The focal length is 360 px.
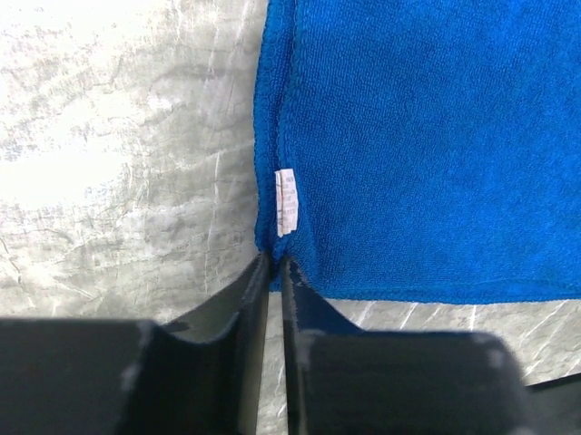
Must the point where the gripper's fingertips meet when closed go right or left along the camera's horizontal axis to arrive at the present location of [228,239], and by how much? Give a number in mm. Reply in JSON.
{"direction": "left", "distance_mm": 20}

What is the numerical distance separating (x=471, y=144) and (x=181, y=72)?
0.124 meters

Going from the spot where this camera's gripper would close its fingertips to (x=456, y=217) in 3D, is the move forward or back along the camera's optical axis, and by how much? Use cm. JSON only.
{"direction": "forward", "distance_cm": 2.1}

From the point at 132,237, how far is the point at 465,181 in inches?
5.80

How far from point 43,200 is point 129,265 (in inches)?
1.55

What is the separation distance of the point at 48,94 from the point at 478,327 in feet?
0.823

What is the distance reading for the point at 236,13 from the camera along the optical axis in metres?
0.118

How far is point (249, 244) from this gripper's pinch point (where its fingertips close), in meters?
0.015

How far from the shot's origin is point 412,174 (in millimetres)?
156

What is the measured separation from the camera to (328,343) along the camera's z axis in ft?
0.107

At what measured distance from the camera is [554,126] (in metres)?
0.162

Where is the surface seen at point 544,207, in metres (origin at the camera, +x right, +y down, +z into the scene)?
(0.130, -0.006, 0.179)

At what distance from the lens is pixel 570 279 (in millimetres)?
206

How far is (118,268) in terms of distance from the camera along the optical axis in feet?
0.475

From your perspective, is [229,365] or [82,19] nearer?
[229,365]

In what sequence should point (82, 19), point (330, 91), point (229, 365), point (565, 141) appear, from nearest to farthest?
point (229, 365), point (82, 19), point (330, 91), point (565, 141)

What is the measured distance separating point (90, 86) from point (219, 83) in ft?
0.138

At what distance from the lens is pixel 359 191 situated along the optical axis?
0.153m

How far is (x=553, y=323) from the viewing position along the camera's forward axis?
0.798 feet

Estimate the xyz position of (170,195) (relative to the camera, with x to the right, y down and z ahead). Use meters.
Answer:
(-0.046, -0.010, 0.138)

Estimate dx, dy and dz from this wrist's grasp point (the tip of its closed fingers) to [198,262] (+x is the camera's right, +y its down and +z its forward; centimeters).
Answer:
(-3.3, 0.1, 0.4)

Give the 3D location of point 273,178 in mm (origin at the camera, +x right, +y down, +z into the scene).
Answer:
(-6, -16, 140)

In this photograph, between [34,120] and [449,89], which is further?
[449,89]

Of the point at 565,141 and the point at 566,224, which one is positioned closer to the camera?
the point at 565,141

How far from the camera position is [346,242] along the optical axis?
0.532 ft

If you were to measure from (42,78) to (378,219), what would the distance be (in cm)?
13.6

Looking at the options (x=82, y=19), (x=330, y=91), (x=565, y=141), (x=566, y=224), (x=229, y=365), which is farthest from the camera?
(x=566, y=224)
